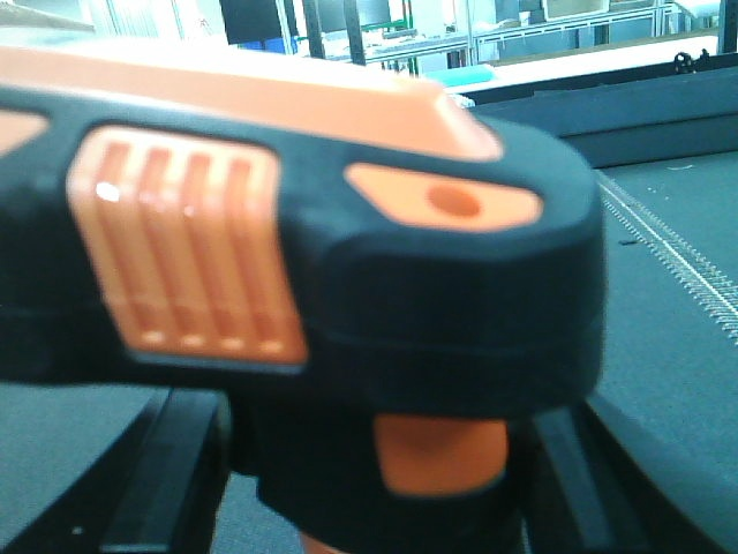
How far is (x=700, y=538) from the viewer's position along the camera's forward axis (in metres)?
0.064

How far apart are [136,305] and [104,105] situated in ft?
0.074

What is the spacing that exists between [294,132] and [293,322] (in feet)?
0.069

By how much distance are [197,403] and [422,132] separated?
59 mm

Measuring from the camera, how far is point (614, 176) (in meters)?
0.606

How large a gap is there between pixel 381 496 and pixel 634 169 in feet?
2.029

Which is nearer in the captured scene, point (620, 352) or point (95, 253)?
point (95, 253)

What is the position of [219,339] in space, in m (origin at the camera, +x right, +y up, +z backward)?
(-0.016, -0.009, -0.063)

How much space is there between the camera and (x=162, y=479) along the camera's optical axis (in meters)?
0.083

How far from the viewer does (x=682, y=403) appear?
0.872 ft

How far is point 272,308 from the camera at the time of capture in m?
0.062

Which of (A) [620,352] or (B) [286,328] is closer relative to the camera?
(B) [286,328]

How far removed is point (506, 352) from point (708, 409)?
0.821 feet

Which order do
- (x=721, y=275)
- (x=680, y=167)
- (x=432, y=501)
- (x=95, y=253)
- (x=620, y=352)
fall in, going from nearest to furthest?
(x=95, y=253) → (x=432, y=501) → (x=620, y=352) → (x=721, y=275) → (x=680, y=167)

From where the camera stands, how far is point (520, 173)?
63 mm

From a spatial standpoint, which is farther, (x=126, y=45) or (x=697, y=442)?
(x=697, y=442)

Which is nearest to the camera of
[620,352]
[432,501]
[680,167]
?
[432,501]

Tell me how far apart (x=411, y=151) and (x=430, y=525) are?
0.186 ft

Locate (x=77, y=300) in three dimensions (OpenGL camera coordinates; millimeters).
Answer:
(-30, -4, -60)

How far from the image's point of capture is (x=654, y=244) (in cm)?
42.9

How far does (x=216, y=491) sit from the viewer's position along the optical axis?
0.093 metres

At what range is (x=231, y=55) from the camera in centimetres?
7.3

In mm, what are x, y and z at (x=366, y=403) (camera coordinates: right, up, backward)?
(0, -15, -61)
